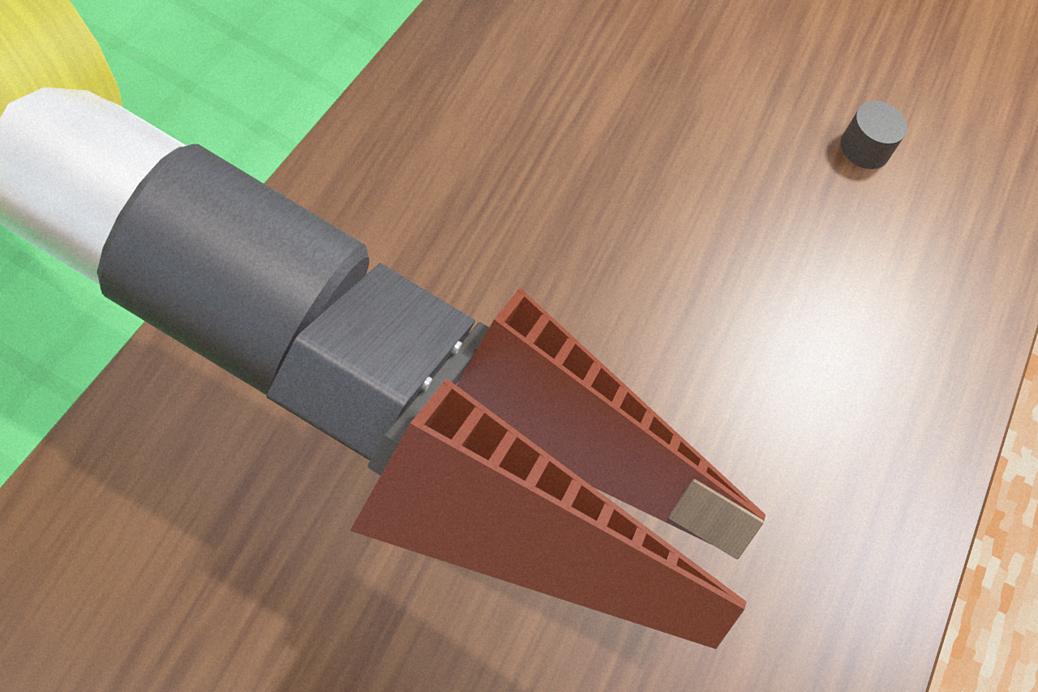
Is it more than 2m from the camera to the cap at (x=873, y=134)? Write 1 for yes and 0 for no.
0
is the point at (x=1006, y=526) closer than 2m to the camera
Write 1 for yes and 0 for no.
1
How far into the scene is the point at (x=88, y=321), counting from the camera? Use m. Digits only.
0.690
